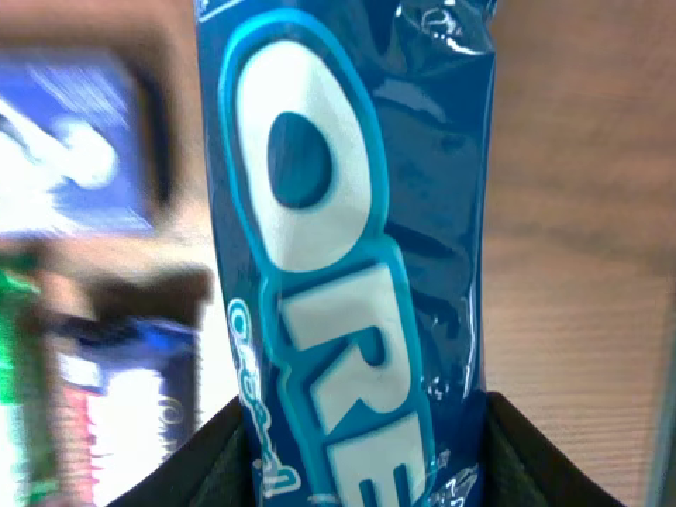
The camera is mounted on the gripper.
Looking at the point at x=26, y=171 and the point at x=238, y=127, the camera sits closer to the point at x=238, y=127.
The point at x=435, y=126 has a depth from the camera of 6.7 cm.
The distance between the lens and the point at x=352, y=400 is 7.0 cm.
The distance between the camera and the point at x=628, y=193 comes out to 13.0 cm.
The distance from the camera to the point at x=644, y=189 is 13.0 cm.
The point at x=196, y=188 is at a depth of 13.1 cm.
